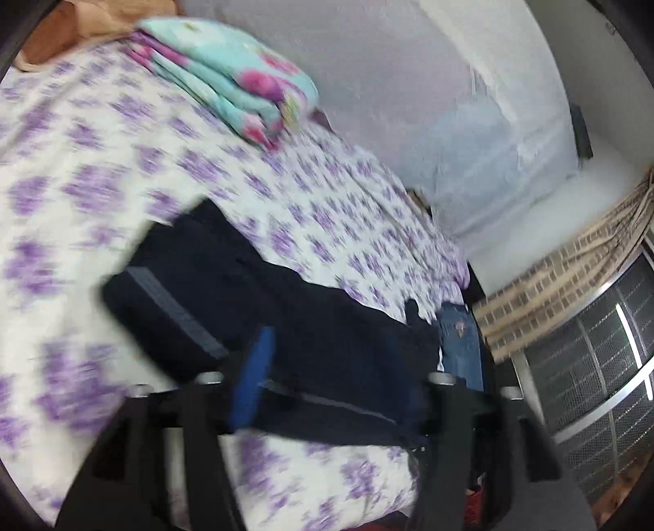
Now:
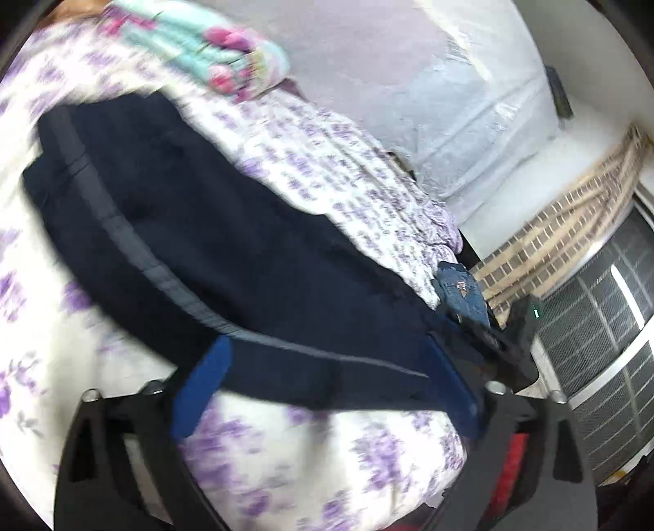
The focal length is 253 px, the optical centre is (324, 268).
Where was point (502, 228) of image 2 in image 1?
[509, 269]
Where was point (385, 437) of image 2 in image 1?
[365, 464]
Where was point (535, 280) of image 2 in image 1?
[533, 322]
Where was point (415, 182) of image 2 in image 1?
[431, 219]
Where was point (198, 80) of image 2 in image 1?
[230, 128]
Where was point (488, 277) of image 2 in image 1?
[489, 315]
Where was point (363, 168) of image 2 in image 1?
[383, 207]
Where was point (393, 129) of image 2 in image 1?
[414, 168]
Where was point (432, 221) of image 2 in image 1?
[442, 258]
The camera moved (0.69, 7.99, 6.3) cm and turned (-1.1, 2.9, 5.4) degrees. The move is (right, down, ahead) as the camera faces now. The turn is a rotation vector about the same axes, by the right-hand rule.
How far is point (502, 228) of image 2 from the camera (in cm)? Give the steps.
In image 1: (509, 269)
Lens distortion: too large to triangulate
Depth: about 99.1 cm
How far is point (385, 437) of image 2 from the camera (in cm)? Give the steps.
In image 1: (365, 464)
Lens distortion: too large to triangulate
Depth: about 17.1 cm
